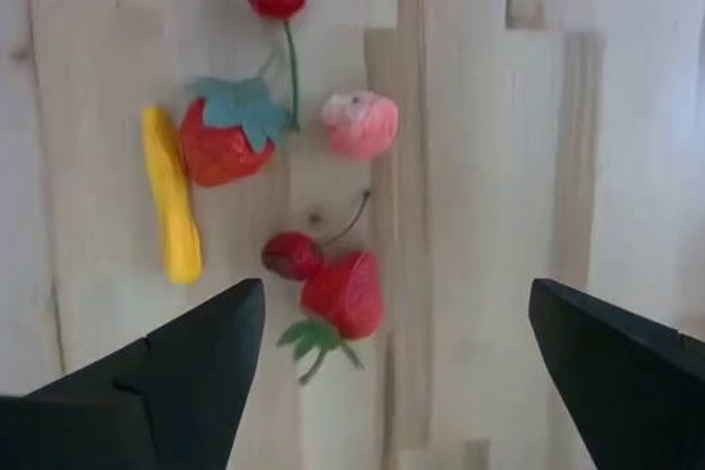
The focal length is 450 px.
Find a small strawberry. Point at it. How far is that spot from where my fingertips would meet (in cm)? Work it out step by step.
Where the fingertips would meet: pixel (411, 298), depth ≈ 10.9 cm
Small strawberry: pixel (340, 296), depth ≈ 16.6 cm
Ahead = object depth - fingertip depth = 16.6 - 10.9 = 5.7 cm
Right of the fingertips ≈ -2.1 cm
Down from the fingertips ≈ 0.9 cm
Straight-line distance = √(ahead² + right² + down²) = √(5.7² + (-2.1)² + 0.9²) = 6.1 cm
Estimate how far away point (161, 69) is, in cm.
16.5
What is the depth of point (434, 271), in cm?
19.3
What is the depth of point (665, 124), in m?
0.19
